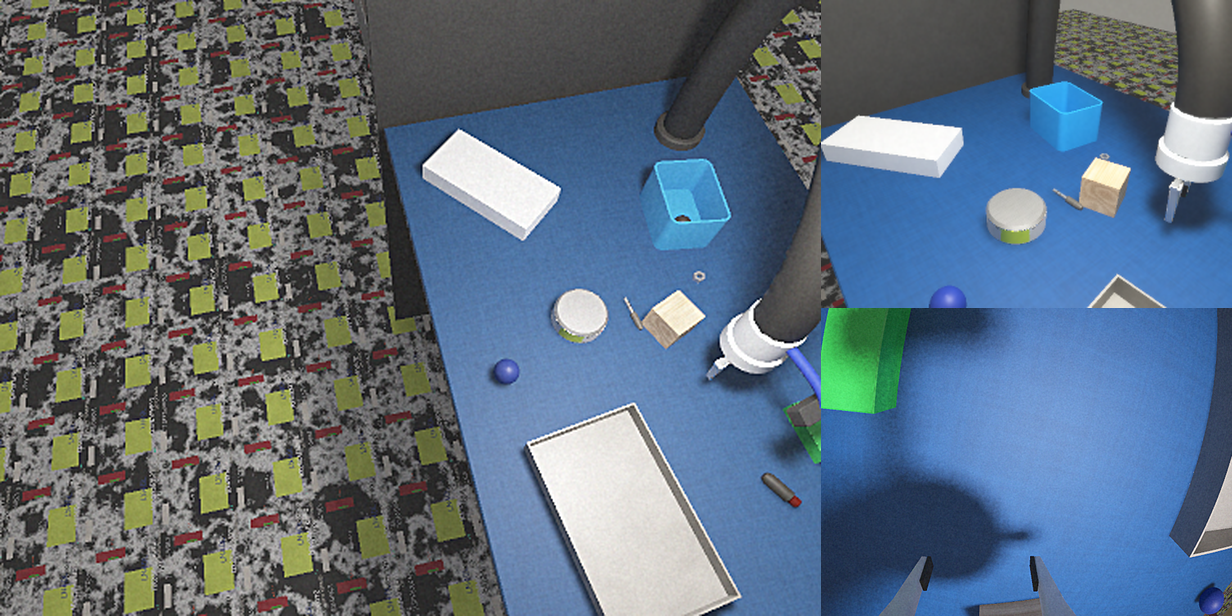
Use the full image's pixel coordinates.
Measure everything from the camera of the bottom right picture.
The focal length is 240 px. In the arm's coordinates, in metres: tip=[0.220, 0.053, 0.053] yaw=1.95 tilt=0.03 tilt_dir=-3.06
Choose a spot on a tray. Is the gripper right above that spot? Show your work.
Tray: at (1221, 434)
Going straight down, the gripper lands at: (982, 538)
Error right in the image ~ 0.174 m
Error up in the image ~ 0.077 m
Image right, in the arm's axes = (cos(yaw), sin(yaw)) = (cos(1.95), sin(1.95)) = (-0.370, 0.929)
Image up, in the arm's axes = (-sin(yaw), cos(yaw)) = (-0.929, -0.370)
Move = error right * image right + error up * image up = 0.174 * (-0.370, 0.929) + 0.077 * (-0.929, -0.370) = (-0.136, 0.133) m
Target = tip + move = (0.220, 0.053) + (-0.136, 0.133) = (0.084, 0.186) m
Length of the move = sqrt((-0.136)**2 + 0.133**2) = 0.190 m
Lined up (within 0.02 m)? 0.190 >= 0.02, so no
